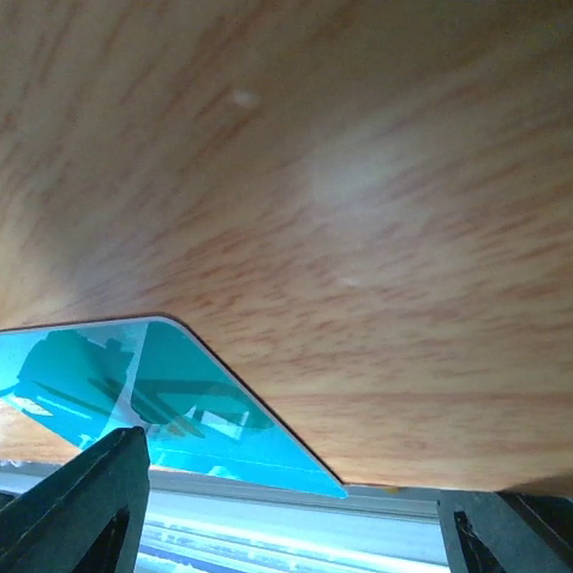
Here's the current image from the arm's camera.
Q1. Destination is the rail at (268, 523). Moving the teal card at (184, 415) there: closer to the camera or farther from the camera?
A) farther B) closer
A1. A) farther

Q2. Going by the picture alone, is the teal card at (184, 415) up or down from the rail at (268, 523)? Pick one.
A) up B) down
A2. A) up

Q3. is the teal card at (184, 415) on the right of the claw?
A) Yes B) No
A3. B) No

